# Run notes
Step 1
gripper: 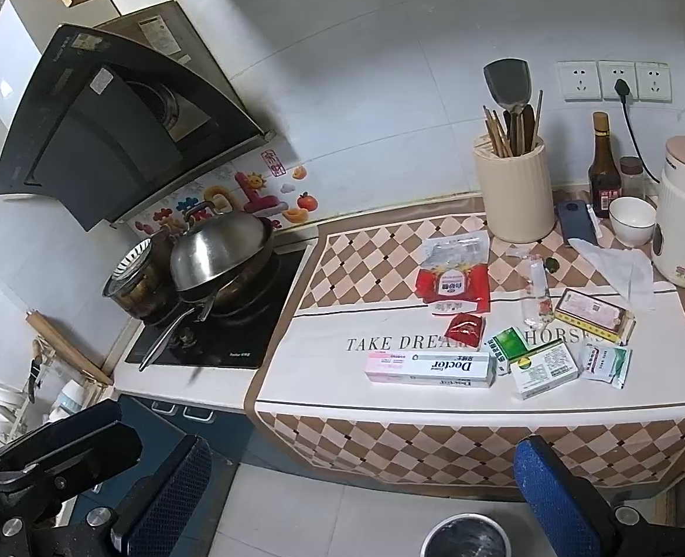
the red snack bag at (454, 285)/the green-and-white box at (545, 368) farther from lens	The red snack bag.
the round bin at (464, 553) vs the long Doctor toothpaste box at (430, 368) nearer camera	The long Doctor toothpaste box.
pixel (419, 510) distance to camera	109 centimetres.
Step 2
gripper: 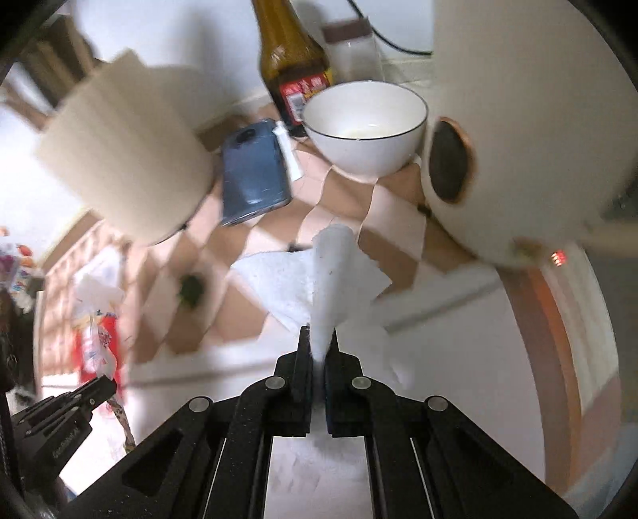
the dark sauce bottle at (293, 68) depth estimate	18 centimetres.
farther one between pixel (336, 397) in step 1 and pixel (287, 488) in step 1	Pixel (287, 488) in step 1.
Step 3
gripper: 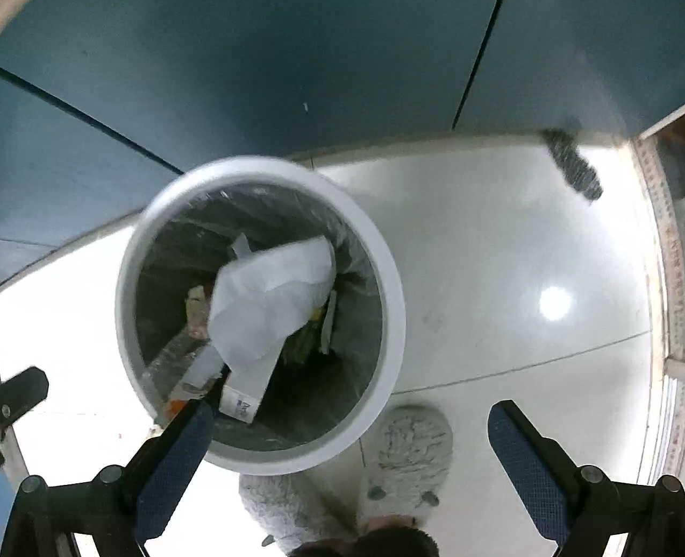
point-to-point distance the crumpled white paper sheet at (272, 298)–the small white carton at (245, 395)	9 centimetres.
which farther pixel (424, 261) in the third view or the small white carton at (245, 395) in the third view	Pixel (424, 261) in the third view.
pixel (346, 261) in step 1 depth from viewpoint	95 centimetres.
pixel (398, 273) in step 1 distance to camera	83 centimetres.
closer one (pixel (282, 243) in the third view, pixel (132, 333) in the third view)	Pixel (132, 333) in the third view.
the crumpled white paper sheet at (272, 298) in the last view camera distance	31 centimetres.
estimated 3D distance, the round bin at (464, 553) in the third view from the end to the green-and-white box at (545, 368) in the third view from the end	83 centimetres.
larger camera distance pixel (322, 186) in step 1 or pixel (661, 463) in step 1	Pixel (322, 186) in step 1.
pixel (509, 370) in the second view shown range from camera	13 centimetres.
